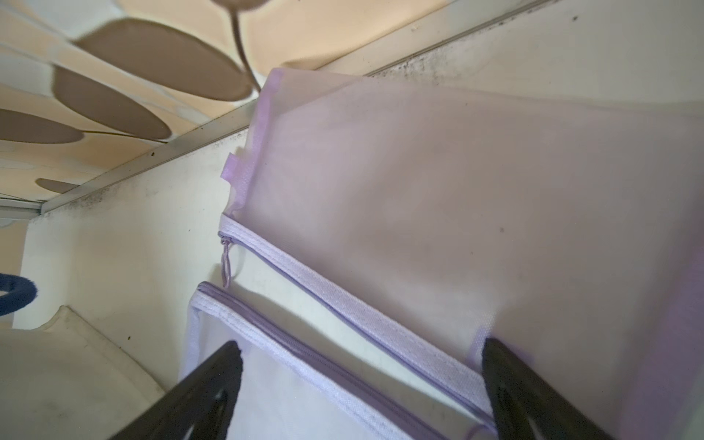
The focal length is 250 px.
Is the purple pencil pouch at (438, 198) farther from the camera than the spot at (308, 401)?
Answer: no
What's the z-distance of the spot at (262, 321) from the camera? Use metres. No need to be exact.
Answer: 0.15
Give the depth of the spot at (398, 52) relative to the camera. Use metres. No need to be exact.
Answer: 0.14
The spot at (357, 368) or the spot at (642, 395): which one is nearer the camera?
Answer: spot at (642, 395)
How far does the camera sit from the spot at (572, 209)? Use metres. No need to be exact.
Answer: 0.09
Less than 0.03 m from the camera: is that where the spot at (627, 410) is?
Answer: no
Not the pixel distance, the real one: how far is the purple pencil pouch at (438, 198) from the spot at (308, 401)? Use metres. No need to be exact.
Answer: 0.12
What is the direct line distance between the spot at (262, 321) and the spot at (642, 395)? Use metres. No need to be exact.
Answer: 0.17
